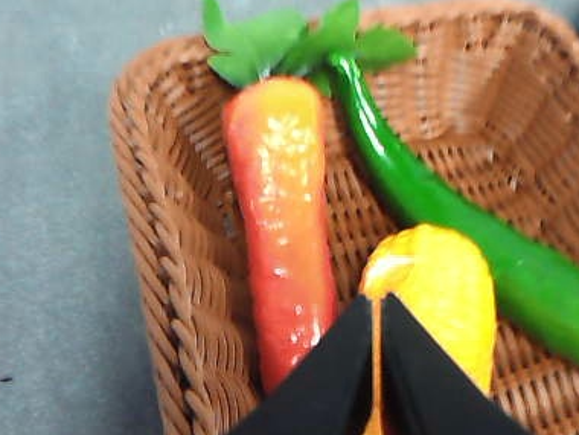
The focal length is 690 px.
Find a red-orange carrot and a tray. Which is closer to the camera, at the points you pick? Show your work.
Red-orange carrot: at (271, 121), depth ≈ 24.3 cm
Tray: at (506, 103), depth ≈ 32.2 cm
Depths: 24.3 < 32.2
Answer: red-orange carrot
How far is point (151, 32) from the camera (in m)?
0.37
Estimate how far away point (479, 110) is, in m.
0.33
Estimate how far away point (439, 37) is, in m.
0.31
